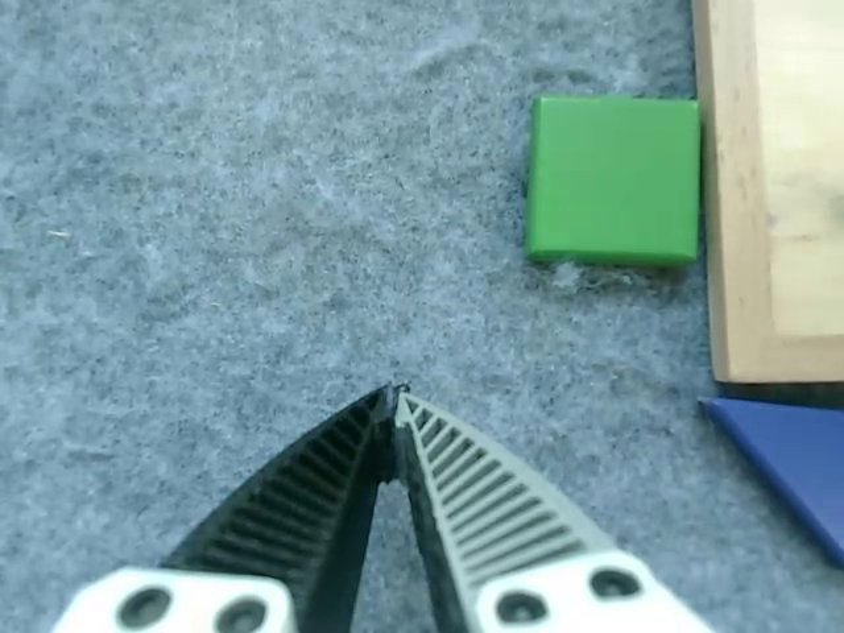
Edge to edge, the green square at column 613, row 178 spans 35 mm.
